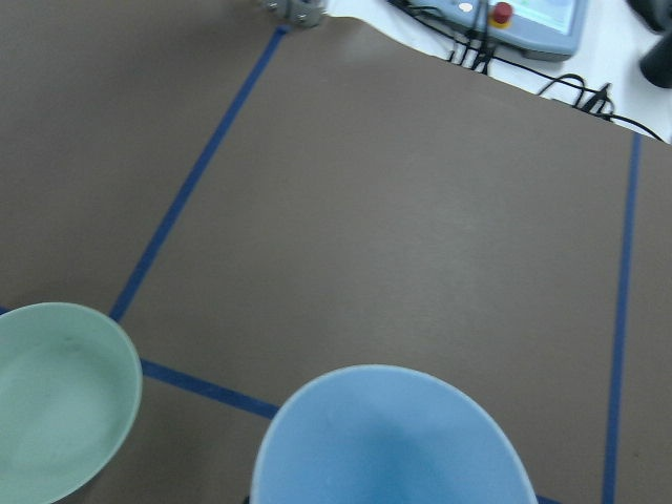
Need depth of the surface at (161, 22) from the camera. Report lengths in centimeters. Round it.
50
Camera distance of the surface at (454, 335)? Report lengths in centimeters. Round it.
39
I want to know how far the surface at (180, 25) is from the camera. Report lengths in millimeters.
499
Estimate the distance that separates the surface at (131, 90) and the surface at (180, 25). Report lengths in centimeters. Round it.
10
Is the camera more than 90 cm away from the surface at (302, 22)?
No
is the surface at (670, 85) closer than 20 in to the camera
No
